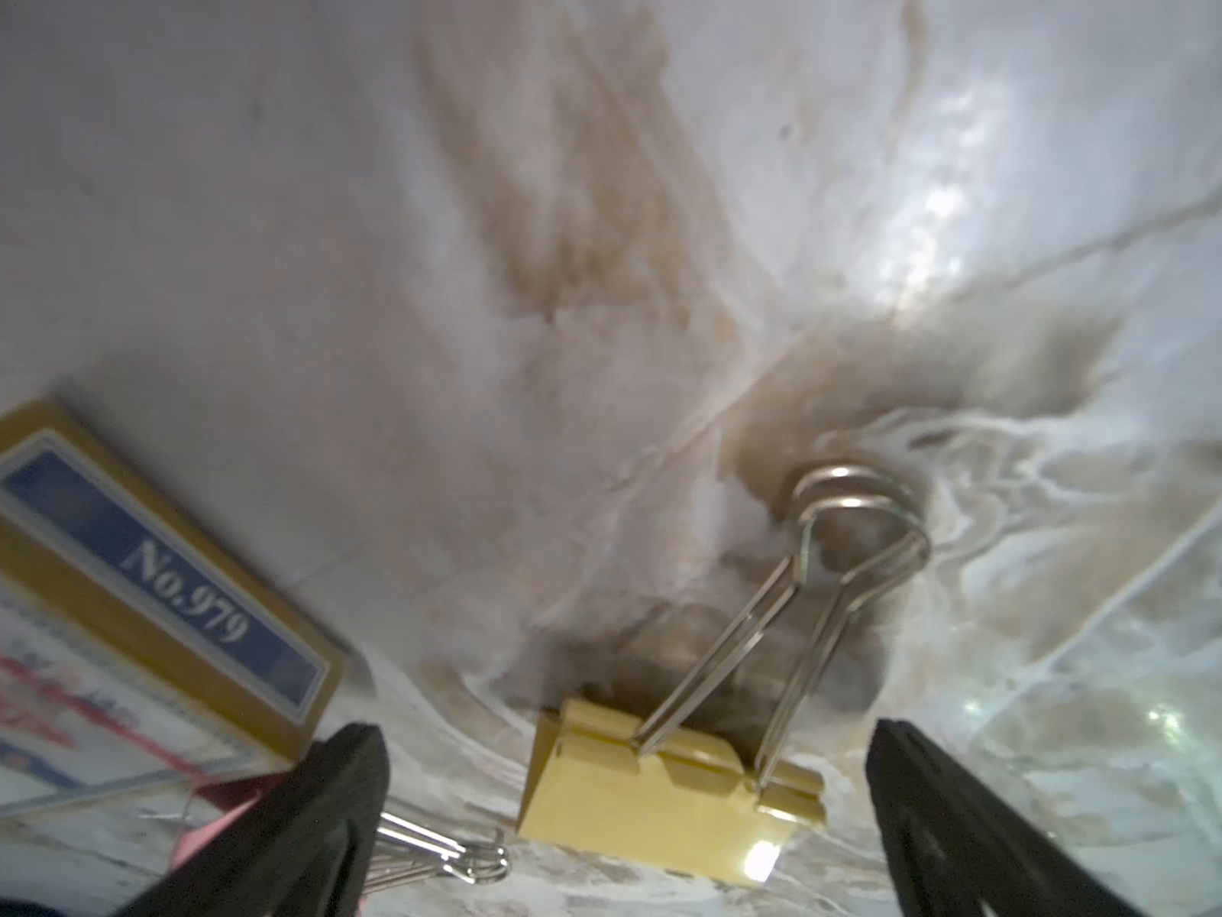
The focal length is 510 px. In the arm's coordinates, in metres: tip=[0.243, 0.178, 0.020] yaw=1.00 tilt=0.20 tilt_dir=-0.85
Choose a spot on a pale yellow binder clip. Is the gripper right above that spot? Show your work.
Pale yellow binder clip: pixel (644, 791)
Where the gripper would land: (634, 749)
Gap right in the image ≈ 0.002 m
Gap up in the image ≈ 0.000 m
Image right, in the arm's axes = (cos(yaw), sin(yaw)) = (cos(1.00), sin(1.00)) = (0.540, 0.841)
Image up, in the arm's axes = (-sin(yaw), cos(yaw)) = (-0.841, 0.540)
Move = gap right * image right + gap up * image up = 0.002 * (0.540, 0.841) + 0.000 * (-0.841, 0.540) = (0.001, 0.002) m
Target = tip + move = (0.243, 0.178) + (0.001, 0.002) = (0.244, 0.180) m
Length of the move = sqrt(0.001^2 + 0.002^2) = 0.002 m
Lined up (within 0.02 m)? 0.002 < 0.02, so yes
